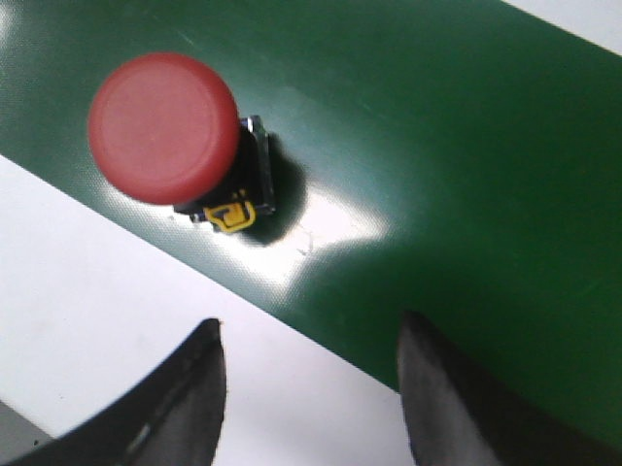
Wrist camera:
Input: How wide is the red button where the fingers would close on it?
Output: Roughly 33 millimetres.
